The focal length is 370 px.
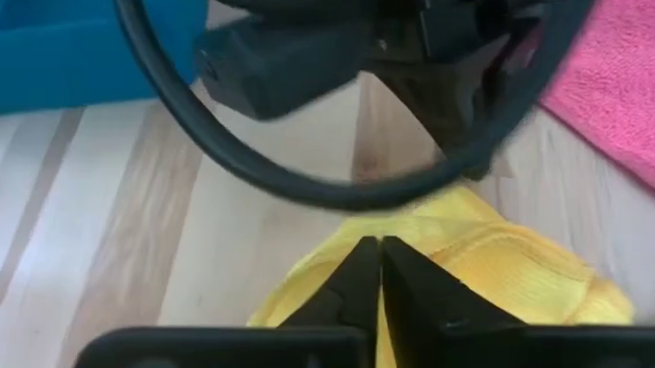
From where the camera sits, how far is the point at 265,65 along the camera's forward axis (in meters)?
0.08

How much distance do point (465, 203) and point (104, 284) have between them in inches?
7.33

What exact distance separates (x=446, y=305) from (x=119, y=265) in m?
0.19

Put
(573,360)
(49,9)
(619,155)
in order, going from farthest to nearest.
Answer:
1. (49,9)
2. (619,155)
3. (573,360)

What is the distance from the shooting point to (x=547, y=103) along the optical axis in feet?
0.65

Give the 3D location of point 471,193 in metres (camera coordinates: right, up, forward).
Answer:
(0.068, -0.004, 0.175)

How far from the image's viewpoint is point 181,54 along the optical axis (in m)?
0.22

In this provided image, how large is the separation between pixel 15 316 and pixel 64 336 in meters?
0.03

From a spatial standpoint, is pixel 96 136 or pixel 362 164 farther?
pixel 96 136

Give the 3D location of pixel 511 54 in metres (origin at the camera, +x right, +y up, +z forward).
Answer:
(0.068, 0.048, 0.135)

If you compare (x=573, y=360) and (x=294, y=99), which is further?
(x=294, y=99)

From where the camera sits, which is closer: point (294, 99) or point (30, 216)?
point (294, 99)

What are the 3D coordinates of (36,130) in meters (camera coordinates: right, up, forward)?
(-0.187, 0.034, 0.247)

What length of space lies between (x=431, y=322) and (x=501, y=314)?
1.2 centimetres

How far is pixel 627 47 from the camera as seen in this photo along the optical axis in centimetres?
20.2

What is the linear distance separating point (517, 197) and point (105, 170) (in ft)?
0.76

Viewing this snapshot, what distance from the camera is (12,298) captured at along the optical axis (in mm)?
203

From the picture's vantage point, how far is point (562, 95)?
0.20 meters

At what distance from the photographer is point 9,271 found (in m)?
0.21

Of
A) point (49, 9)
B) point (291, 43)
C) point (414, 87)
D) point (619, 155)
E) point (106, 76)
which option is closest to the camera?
point (291, 43)

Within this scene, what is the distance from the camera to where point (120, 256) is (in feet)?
0.67

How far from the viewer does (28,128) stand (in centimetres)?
24.9

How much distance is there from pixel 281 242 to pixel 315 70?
0.12 metres
